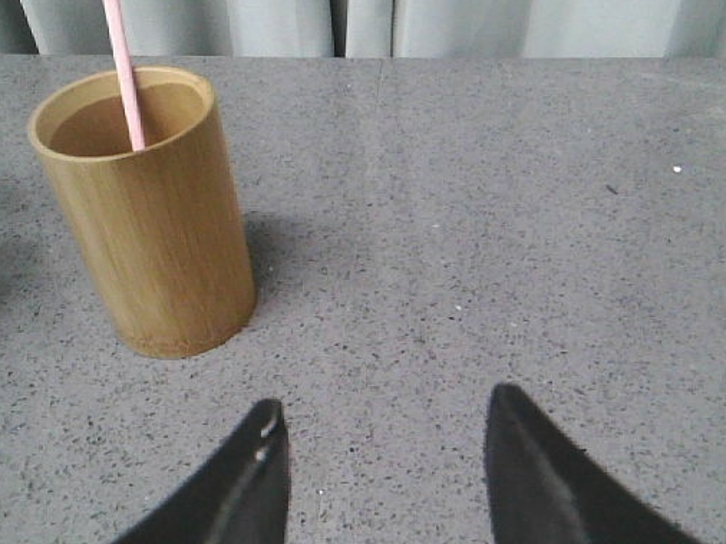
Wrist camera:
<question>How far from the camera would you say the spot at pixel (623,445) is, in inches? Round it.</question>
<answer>13 inches.</answer>
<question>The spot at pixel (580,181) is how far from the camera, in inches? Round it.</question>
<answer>19 inches.</answer>
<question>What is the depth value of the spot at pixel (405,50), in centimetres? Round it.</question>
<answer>62 centimetres.</answer>
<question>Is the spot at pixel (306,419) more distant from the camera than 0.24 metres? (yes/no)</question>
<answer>Yes.</answer>
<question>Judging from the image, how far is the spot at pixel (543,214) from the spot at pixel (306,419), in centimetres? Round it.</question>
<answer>21 centimetres.</answer>
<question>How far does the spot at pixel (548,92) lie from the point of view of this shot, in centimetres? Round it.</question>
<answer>57 centimetres.</answer>
